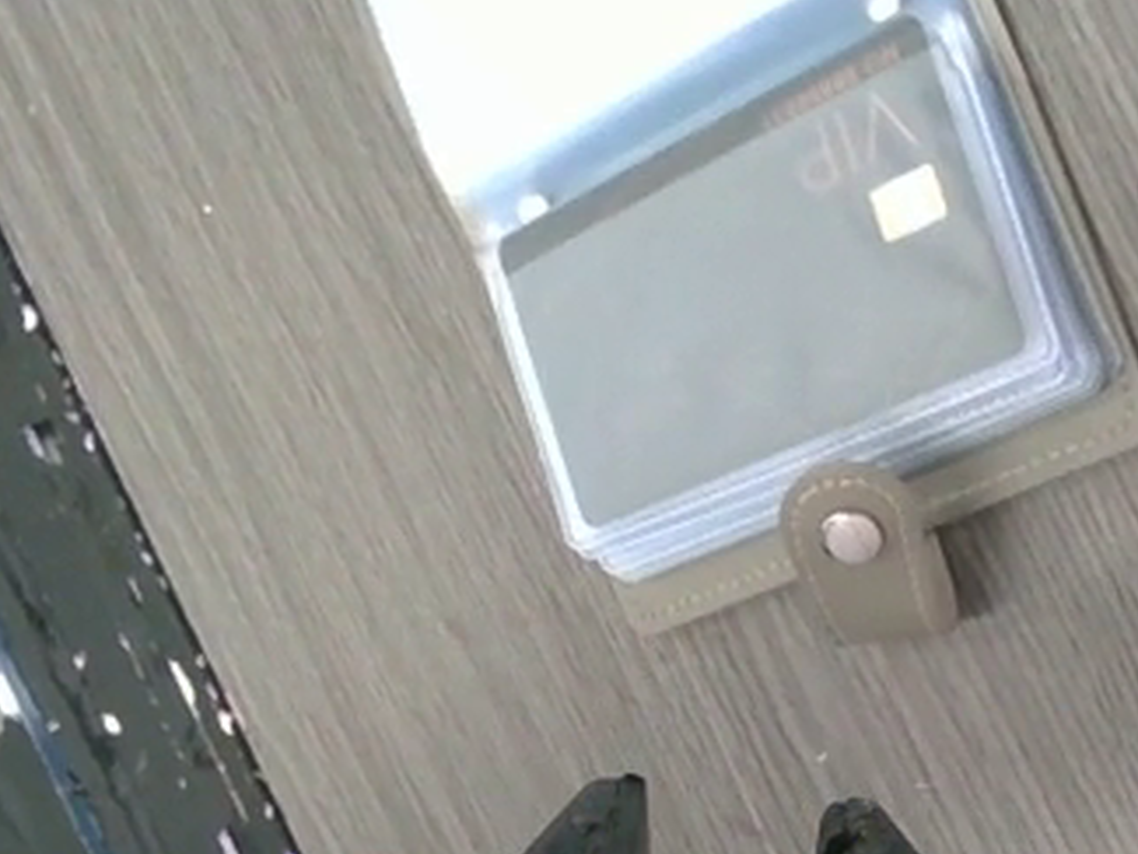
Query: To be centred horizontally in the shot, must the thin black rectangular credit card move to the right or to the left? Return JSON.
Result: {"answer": "left"}
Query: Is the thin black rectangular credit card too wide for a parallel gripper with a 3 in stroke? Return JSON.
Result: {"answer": false}
